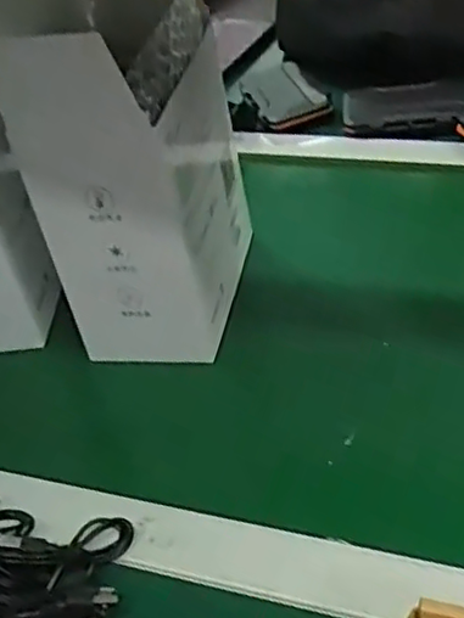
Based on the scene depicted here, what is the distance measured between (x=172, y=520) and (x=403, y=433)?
39.8cm

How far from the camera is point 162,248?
1.728 ft

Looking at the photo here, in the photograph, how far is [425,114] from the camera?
78.3 centimetres

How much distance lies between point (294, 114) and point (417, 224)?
16.9 cm

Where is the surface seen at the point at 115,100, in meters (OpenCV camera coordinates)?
(-0.062, -0.111, 0.439)

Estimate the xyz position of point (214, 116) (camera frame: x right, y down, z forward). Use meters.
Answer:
(-0.012, -0.138, 0.588)

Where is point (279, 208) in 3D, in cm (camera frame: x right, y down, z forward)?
(4.1, -8.7, 70.5)

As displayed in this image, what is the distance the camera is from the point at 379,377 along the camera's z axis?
0.802m

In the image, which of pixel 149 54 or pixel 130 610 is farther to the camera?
pixel 149 54

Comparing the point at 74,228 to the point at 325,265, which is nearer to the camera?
the point at 74,228

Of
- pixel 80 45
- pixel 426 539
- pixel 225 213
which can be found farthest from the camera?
pixel 426 539

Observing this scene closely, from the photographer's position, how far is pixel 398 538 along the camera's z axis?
82.4cm

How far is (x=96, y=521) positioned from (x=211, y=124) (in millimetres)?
282

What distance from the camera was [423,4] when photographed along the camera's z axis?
34.46 inches

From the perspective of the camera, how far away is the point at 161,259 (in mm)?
534

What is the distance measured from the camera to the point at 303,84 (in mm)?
871

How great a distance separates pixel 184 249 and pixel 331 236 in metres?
0.254

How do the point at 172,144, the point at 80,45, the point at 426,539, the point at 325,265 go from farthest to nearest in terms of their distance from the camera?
the point at 426,539 → the point at 325,265 → the point at 172,144 → the point at 80,45

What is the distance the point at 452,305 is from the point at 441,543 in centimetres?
25.1

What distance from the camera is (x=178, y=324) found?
56.4 centimetres

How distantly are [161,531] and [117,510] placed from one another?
2.9 centimetres

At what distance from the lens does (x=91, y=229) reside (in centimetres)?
51.8
